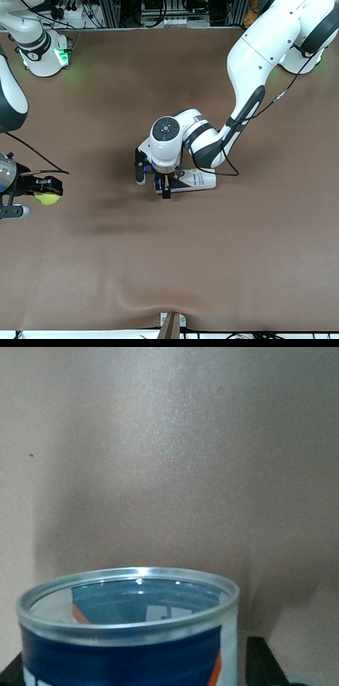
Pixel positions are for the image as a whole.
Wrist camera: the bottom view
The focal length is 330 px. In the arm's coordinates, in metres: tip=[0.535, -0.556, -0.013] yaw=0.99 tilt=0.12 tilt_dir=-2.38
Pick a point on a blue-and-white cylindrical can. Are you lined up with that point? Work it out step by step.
Blue-and-white cylindrical can: pixel (128, 659)
Where the gripper would land: (150, 656)
Gap right in the picture ≈ 0.009 m (measured parallel to the ground, though from here the point appears left of the landing spot)
Gap up in the picture ≈ 0.033 m
Picture right, in the arm's axes = (cos(yaw), sin(yaw)) = (cos(0.99), sin(0.99)) = (0.549, 0.836)
Picture up, in the arm's axes = (-sin(yaw), cos(yaw)) = (-0.836, 0.549)
Move = gap right · picture right + gap up · picture up = 0.009 · (0.549, 0.836) + 0.033 · (-0.836, 0.549) = (-0.023, 0.026) m
Target = tip + move = (0.535, -0.556) + (-0.023, 0.026) = (0.512, -0.530) m
Distance to move = √((-0.023)² + 0.026²) = 0.035 m
Lined up (within 0.02 m)? 0.035 ≥ 0.02, so no
